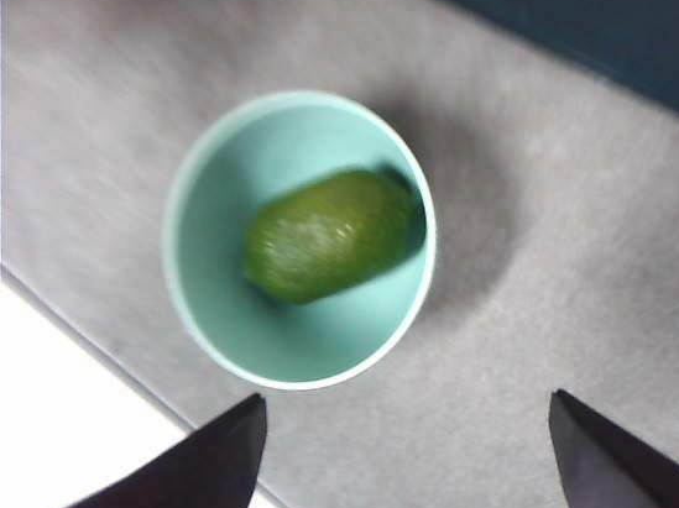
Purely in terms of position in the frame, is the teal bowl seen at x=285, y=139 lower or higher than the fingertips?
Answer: Higher
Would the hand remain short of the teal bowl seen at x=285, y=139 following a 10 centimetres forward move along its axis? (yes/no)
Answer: Yes
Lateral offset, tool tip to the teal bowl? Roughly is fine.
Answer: 5 centimetres left
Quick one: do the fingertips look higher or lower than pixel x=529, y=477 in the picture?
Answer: Higher
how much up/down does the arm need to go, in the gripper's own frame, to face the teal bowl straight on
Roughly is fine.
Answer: 4 centimetres up
